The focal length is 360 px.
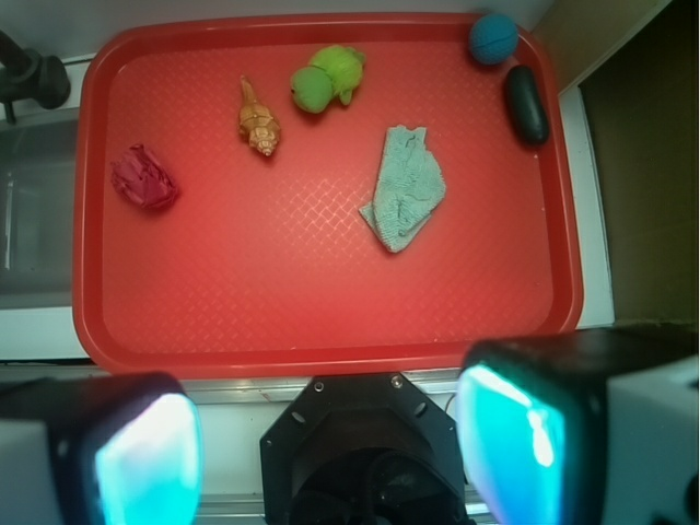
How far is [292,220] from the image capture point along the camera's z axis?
0.30 m

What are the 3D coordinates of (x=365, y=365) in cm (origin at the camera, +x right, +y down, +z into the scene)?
(2.6, 7.6, 27.8)

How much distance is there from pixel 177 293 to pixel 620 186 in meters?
0.38

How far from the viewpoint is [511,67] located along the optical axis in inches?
12.38

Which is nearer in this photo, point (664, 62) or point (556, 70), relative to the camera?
point (664, 62)

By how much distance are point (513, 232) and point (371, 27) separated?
214mm

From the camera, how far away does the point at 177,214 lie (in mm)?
300

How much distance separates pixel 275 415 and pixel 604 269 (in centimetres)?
31.1

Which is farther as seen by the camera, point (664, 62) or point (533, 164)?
point (533, 164)

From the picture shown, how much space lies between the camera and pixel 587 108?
0.31 meters

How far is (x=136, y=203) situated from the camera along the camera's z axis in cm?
28.1

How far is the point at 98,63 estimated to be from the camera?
11.76 inches

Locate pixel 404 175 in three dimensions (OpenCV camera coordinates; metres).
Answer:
(0.058, -0.075, 0.293)

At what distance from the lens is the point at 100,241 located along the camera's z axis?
0.30m

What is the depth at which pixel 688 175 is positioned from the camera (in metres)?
0.22

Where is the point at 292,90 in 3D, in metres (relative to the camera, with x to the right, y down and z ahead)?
(-0.032, -0.143, 0.287)

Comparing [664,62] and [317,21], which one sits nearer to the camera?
[664,62]

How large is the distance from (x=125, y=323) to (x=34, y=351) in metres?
0.10

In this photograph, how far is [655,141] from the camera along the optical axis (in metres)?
0.25

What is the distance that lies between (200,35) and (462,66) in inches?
9.14

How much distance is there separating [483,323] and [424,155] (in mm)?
147
